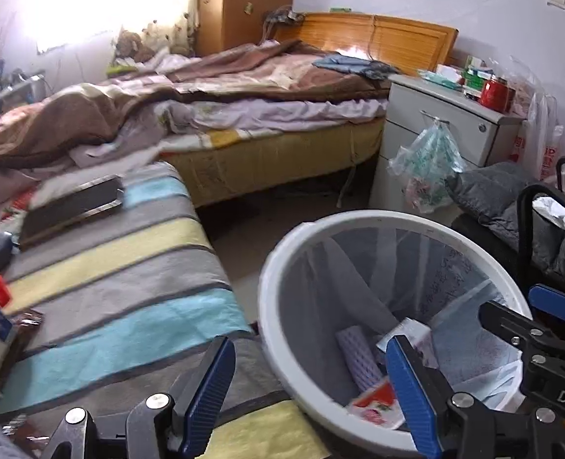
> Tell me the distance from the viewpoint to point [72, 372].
Looks like 6.3 in.
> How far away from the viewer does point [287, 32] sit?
Maybe 72.0 in.
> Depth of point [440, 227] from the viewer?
Roughly 11.5 in from the viewpoint.
